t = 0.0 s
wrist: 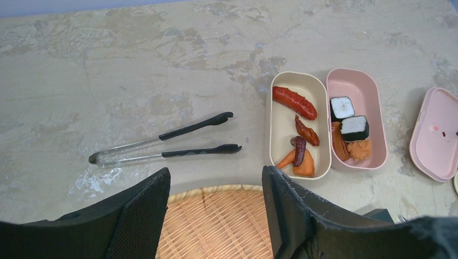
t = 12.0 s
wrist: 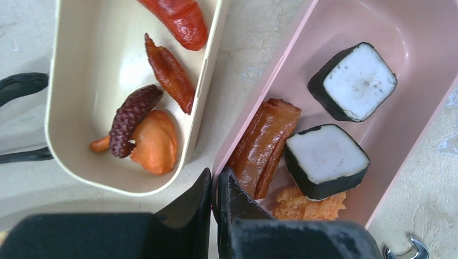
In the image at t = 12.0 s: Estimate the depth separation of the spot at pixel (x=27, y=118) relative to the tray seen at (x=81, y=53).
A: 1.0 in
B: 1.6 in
B: 1.6 in

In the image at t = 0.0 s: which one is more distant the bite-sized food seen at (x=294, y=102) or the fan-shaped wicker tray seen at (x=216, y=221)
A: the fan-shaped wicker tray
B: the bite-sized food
B: the bite-sized food

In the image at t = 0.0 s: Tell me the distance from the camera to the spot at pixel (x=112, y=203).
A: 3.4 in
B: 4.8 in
A: 3.4 in

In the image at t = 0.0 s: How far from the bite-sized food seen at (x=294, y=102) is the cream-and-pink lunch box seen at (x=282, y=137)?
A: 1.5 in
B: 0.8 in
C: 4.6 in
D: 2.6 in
D: 2.6 in

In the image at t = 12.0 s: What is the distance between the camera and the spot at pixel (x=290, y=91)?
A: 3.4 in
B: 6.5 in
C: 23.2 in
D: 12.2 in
B: 6.5 in

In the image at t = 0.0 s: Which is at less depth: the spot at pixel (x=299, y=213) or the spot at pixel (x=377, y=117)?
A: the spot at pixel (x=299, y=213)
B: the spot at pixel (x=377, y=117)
A: the spot at pixel (x=299, y=213)

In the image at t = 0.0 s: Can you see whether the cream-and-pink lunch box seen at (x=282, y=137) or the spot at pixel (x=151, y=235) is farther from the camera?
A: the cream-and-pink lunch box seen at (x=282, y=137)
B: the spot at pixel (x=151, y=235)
A: the cream-and-pink lunch box seen at (x=282, y=137)

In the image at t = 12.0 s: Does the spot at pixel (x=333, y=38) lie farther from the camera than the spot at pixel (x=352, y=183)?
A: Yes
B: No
A: Yes

